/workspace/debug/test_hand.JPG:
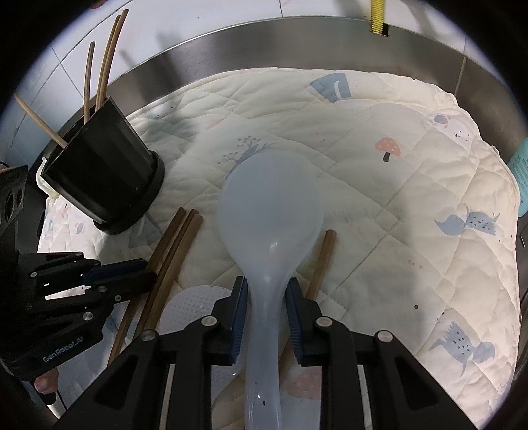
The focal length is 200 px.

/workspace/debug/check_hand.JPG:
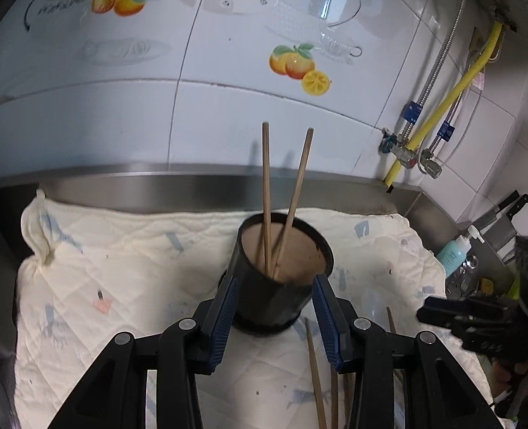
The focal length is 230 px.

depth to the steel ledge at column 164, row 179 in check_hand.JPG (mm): 259
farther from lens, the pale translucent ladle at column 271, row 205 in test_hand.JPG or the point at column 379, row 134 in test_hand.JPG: point at column 379, row 134 in test_hand.JPG
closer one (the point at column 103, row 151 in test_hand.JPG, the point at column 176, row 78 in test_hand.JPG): point at column 103, row 151 in test_hand.JPG
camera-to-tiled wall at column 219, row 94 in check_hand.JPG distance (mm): 240
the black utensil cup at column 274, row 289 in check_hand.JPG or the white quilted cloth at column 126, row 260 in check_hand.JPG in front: black utensil cup
